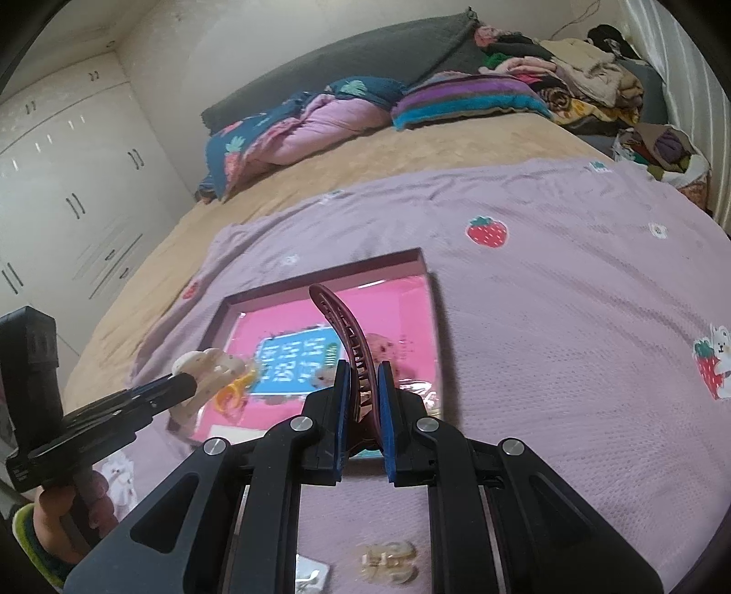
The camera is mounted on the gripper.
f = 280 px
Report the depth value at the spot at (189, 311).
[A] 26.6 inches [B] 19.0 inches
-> B
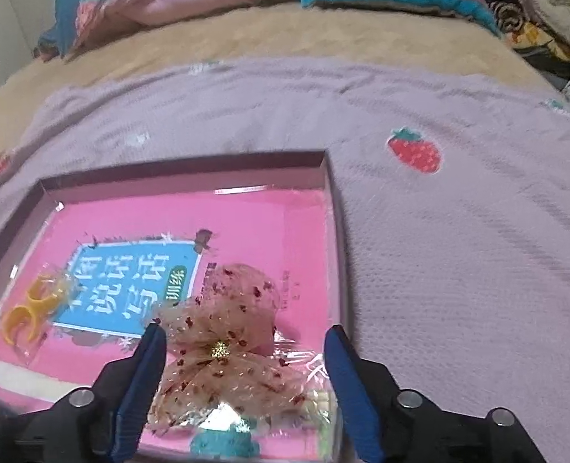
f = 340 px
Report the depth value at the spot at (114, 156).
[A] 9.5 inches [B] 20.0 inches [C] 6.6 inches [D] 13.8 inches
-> D
